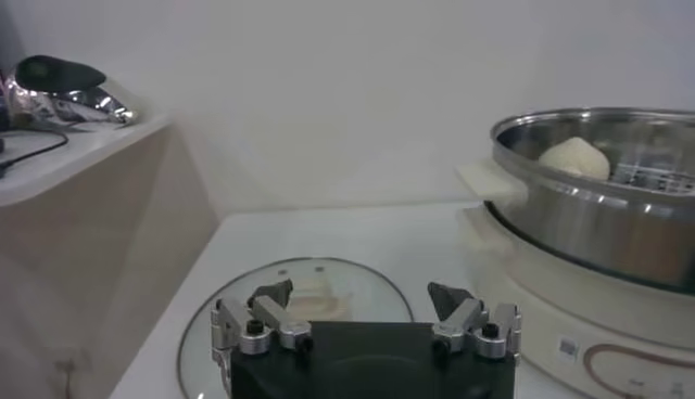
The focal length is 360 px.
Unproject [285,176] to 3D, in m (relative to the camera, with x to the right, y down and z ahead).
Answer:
(-0.127, -0.049, 0.707)

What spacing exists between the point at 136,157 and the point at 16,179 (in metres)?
0.321

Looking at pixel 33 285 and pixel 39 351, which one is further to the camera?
pixel 39 351

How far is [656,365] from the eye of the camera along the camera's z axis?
0.934 feet

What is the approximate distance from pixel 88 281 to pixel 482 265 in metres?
0.861

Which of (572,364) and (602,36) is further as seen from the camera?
(602,36)

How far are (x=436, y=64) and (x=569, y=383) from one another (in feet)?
1.640

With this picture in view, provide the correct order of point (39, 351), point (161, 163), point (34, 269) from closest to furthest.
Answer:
point (161, 163) < point (34, 269) < point (39, 351)

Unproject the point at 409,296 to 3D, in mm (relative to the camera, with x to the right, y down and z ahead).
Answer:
(82, 129, 482)

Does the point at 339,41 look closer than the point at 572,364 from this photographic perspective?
No

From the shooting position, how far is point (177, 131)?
2.194 ft

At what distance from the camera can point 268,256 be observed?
0.586 m

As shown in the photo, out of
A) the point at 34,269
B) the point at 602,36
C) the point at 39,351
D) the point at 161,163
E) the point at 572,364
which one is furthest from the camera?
the point at 39,351

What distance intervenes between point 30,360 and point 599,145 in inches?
53.12

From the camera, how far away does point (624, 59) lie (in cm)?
60.8

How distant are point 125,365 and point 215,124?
732 mm

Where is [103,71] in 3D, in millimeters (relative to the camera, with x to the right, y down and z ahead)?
(-431, -228, 621)

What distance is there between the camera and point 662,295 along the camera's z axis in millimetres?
253

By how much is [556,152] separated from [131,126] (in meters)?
0.622

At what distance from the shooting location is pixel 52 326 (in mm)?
881

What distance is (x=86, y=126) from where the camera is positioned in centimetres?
56.4

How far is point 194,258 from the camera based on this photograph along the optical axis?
0.786 metres

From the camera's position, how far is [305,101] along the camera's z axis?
64.4 centimetres
